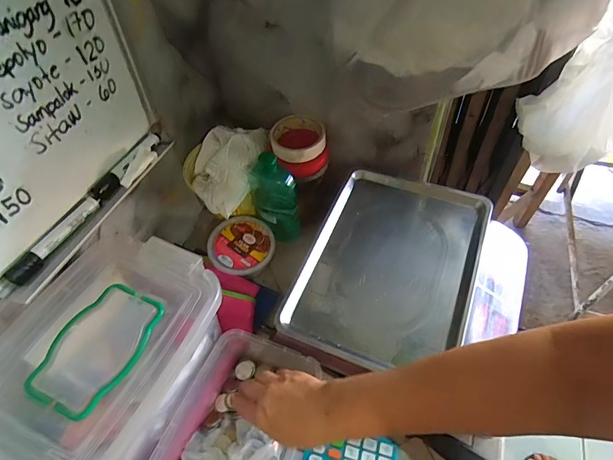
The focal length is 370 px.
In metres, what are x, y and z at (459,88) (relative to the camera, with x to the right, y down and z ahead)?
(0.161, -0.149, 0.390)

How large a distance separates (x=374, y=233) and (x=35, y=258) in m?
0.458

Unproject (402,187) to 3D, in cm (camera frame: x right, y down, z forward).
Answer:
(16.1, -7.1, 62.6)

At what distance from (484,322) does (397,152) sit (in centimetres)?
29.5

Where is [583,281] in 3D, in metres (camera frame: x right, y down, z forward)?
(1.095, 0.205, 1.468)

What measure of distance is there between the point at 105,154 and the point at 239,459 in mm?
442

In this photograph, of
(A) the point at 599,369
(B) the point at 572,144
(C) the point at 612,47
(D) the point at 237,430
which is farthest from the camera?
(B) the point at 572,144

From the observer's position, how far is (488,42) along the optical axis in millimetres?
355

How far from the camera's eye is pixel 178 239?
793mm

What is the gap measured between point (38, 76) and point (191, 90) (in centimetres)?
28.4

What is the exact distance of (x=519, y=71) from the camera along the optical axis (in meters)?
0.377

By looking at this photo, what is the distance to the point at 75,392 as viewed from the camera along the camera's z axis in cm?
47.1

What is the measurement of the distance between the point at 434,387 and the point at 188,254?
0.343m

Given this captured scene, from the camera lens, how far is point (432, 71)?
0.379m

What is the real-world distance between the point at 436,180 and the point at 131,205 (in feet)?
2.137

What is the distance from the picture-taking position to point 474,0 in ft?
1.139

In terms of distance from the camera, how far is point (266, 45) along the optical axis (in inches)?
21.80

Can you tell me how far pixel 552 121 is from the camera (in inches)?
24.52

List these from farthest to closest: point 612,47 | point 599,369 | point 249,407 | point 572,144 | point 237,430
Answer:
point 572,144 > point 612,47 > point 237,430 > point 249,407 > point 599,369

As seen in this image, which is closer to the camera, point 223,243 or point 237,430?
point 237,430

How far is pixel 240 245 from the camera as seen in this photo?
0.659m

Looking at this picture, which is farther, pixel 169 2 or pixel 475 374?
pixel 169 2

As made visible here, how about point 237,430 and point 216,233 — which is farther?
point 216,233
